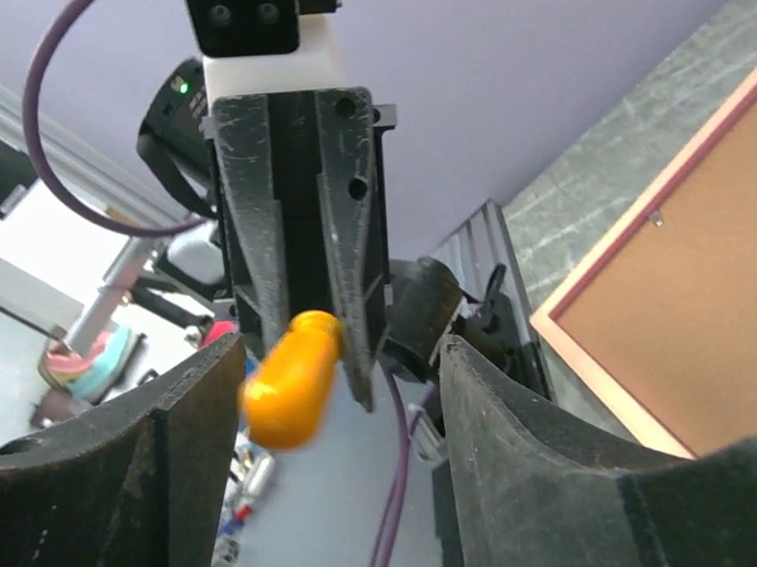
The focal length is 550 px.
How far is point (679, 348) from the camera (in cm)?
34.8
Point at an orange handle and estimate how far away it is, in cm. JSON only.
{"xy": [287, 386], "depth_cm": 11.1}
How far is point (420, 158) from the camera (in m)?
0.694
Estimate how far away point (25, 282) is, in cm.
268.1
